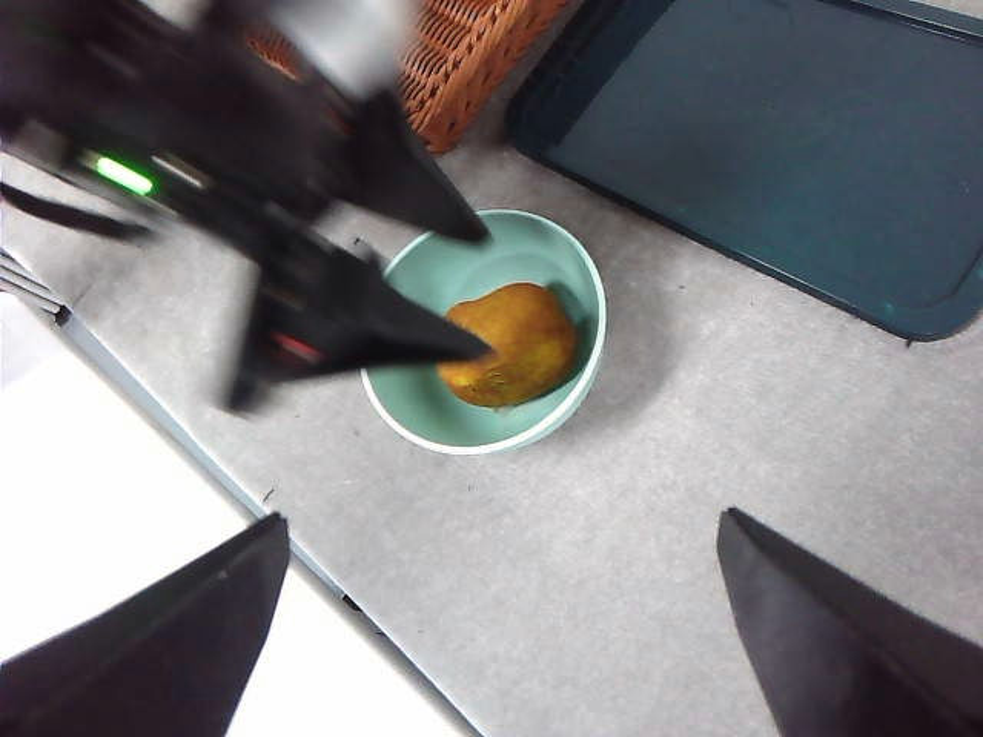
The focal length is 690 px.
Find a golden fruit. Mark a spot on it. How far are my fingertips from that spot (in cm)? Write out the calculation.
Where the fingertips would meet: at (509, 532), depth: about 12.3 cm
Golden fruit: at (513, 340), depth: about 31.9 cm
Ahead = object depth - fingertip depth = 31.9 - 12.3 = 19.6 cm
Right of the fingertips: about 0.4 cm
Down from the fingertips: about -4.2 cm
Straight-line distance = sqrt(ahead^2 + right^2 + down^2) = sqrt(19.6^2 + 0.4^2 + (-4.2)^2) = 20.0 cm
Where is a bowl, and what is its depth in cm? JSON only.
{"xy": [403, 423], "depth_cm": 32.3}
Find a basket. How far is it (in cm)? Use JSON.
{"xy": [461, 46], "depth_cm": 36.4}
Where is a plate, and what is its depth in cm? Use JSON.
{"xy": [768, 138], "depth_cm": 35.9}
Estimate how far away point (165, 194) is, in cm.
19.7
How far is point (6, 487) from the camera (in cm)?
44.4
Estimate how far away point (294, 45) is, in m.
0.210
